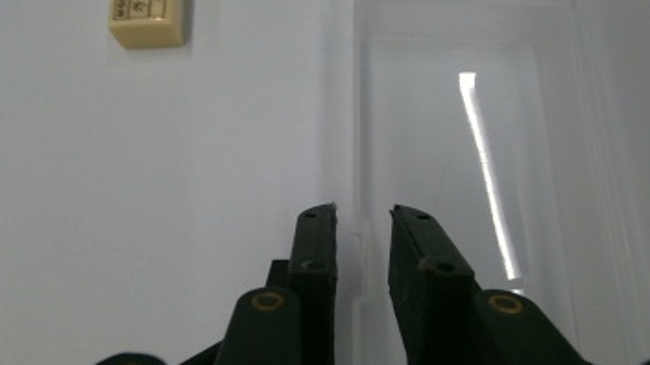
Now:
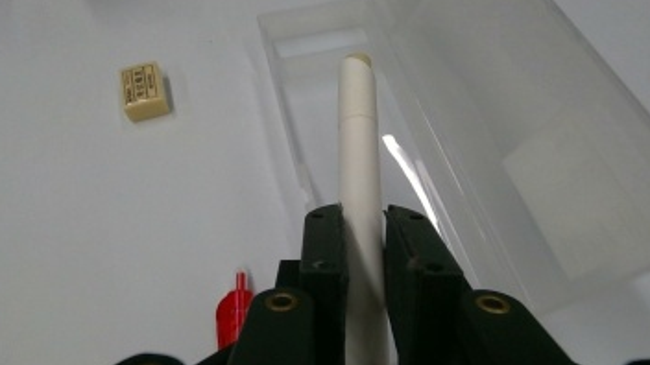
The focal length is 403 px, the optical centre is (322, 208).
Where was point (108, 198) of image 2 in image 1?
[62, 170]
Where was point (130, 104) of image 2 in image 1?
[121, 20]
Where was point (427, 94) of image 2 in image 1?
[598, 119]
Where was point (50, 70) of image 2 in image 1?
out of view
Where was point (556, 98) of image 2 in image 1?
out of view
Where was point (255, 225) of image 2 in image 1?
hidden
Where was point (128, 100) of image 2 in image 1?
[118, 12]
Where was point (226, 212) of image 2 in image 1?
[229, 246]
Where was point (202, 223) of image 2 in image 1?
[189, 254]
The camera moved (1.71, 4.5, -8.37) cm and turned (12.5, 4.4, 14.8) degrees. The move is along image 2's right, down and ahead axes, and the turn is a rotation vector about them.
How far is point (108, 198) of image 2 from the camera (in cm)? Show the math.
Match in image 1: (62, 170)
Lens distortion: small
Corrected for the turn = (62, 170) rotated by (-12.5, -4.4, -14.8) degrees = (20, 335)
Shift in y = 335 - 198 = 137 px
Pixels from centre = 335 - 208 = 127 px
Depth = (focal length · move down - pixels from centre · move ahead) / shift = (403 · 4.5 - 127 · (-8.37)) / 137 = (1813.5 - (-1062.99)) / 137 = 2876.49 / 137 = 21.0 cm
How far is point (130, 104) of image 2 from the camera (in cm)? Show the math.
Match in image 1: (121, 20)
Lens distortion: small
Corrected for the turn = (121, 20) rotated by (-12.5, -4.4, -14.8) degrees = (64, 171)
Shift in y = 171 - 104 = 67 px
Pixels from centre = 171 - 208 = -37 px
Depth = (focal length · move down - pixels from centre · move ahead) / shift = (403 · 4.5 - (-37) · (-8.37)) / 67 = (1813.5 - 309.69) / 67 = 1503.81 / 67 = 22.4 cm
